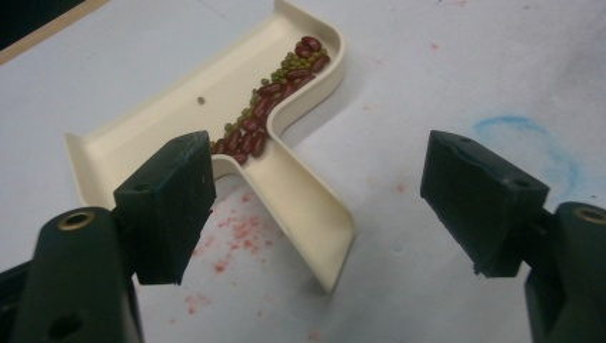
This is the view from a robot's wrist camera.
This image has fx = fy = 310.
### hey which is further back, the spot at (x=528, y=16) or the spot at (x=45, y=29)
A. the spot at (x=528, y=16) B. the spot at (x=45, y=29)
B. the spot at (x=45, y=29)

### hey which is further back, the spot at (x=489, y=163) or the spot at (x=356, y=82)
A. the spot at (x=356, y=82) B. the spot at (x=489, y=163)
A. the spot at (x=356, y=82)

### hey which is further back, the spot at (x=147, y=99) or the spot at (x=352, y=96)
A. the spot at (x=352, y=96) B. the spot at (x=147, y=99)
B. the spot at (x=147, y=99)

